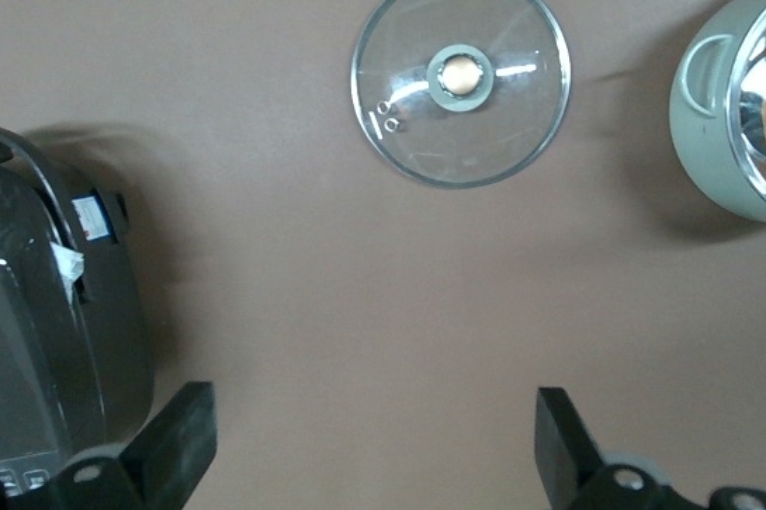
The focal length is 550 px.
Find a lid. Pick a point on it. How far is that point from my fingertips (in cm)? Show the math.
Where the fingertips would meet: at (376, 417), depth ≈ 16.4 cm
Lid: at (460, 75), depth ≈ 57.8 cm
Ahead = object depth - fingertip depth = 57.8 - 16.4 = 41.4 cm
Right of the fingertips ≈ 6.3 cm
Down from the fingertips ≈ -20.7 cm
Total distance = √(ahead² + right² + down²) = √(41.4² + 6.3² + (-20.7)²) = 46.7 cm
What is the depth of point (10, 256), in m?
0.48
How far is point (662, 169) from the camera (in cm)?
61.0
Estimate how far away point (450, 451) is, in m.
0.67
